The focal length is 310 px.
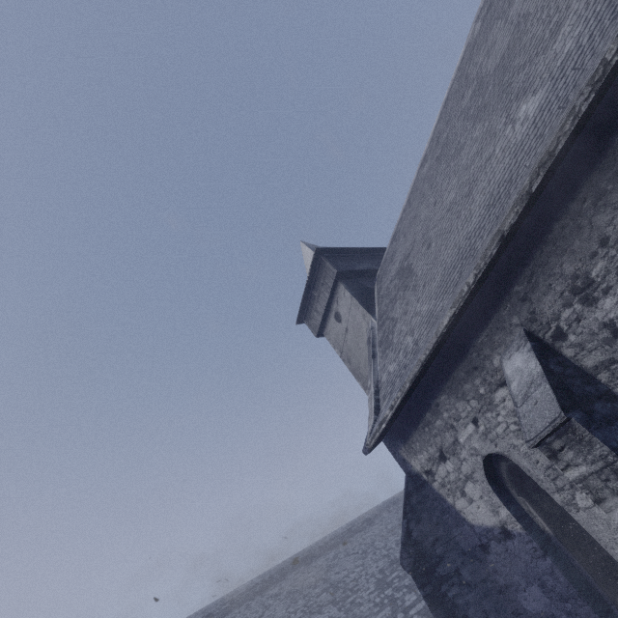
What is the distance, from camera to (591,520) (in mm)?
4449

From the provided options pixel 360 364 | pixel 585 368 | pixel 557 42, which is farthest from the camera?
pixel 360 364

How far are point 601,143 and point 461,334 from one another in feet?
11.0

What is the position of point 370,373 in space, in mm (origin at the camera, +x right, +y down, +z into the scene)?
(1963, 2055, 9891)

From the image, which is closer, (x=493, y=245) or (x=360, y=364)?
(x=493, y=245)

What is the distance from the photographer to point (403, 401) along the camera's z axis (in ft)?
22.3

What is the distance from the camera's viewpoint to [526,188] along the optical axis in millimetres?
4133

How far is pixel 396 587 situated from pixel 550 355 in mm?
19660

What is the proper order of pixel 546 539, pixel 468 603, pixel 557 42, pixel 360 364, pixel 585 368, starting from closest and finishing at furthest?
pixel 585 368 < pixel 557 42 < pixel 546 539 < pixel 468 603 < pixel 360 364

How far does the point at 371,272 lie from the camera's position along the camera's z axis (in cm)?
1425

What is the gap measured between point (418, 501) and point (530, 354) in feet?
14.8

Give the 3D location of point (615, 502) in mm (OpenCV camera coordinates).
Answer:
(3219, 2033, 3244)

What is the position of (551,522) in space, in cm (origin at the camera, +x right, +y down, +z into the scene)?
(410, 361, 521)

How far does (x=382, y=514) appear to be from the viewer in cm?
2423

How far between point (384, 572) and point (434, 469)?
55.5 feet

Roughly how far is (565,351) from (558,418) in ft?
4.56

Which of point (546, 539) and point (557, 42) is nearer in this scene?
point (557, 42)

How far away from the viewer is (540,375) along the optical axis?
4.11 m

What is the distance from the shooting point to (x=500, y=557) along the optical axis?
18.9ft

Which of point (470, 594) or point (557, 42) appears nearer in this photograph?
point (557, 42)

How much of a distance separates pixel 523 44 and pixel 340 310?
31.8 ft

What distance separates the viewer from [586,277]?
4145 millimetres

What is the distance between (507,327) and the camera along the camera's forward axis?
201 inches
